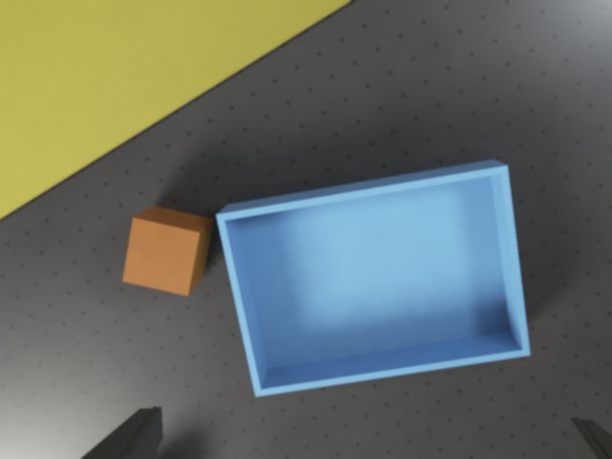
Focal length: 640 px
- What's the depth to the block at pixel (167, 250)? Tell me briefly.
- Close to 12.6 inches.
- Between the spot at pixel (70, 82) and the tray at pixel (377, 277), which is nearer the lens? Tell me briefly.
- The tray at pixel (377, 277) is nearer.
- What's the distance from my viewpoint to the spot at pixel (587, 69)? Tell me briefly.
- It's 12.5 inches away.
